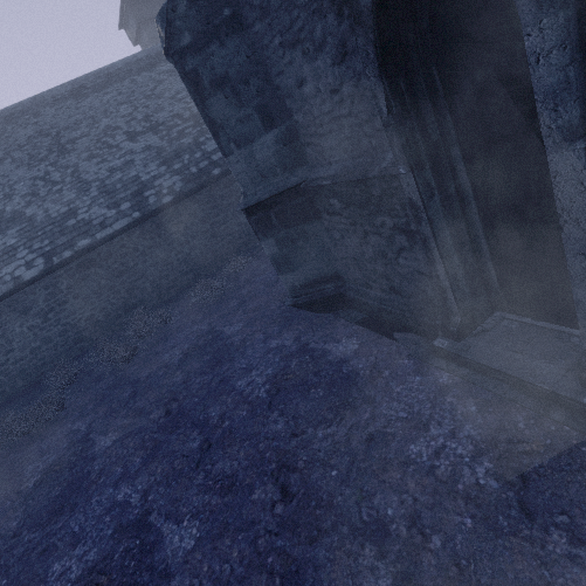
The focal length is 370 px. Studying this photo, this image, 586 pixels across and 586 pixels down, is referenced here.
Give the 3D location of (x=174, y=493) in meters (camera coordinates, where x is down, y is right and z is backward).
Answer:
(2.61, -1.55, -4.90)

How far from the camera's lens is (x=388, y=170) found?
4175mm

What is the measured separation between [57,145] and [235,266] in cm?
910

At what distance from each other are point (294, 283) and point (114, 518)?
4.53 metres

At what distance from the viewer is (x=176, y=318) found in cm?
1100

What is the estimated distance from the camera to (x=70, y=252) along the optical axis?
11662mm

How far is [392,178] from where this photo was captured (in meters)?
4.14

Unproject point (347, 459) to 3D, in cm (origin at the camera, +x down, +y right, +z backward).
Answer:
(182, 60, -417)

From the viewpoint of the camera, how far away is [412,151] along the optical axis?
3.81 m

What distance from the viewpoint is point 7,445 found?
8.64 meters

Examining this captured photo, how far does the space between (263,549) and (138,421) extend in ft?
13.4

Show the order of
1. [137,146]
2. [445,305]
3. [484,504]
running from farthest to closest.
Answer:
1. [137,146]
2. [445,305]
3. [484,504]

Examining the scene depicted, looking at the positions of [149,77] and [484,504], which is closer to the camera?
[484,504]

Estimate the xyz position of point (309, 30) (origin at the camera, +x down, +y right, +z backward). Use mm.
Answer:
(-2983, 181, -4206)

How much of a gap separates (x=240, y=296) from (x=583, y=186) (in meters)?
8.29

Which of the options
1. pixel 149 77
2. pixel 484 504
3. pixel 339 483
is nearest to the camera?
pixel 484 504

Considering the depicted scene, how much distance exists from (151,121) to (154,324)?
8.98 metres

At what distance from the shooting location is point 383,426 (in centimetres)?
434

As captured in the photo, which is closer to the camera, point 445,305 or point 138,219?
point 445,305

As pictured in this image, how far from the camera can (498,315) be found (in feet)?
15.6

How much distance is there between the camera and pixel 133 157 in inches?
537

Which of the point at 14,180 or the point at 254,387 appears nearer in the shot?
the point at 254,387

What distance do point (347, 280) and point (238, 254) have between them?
8.36 metres
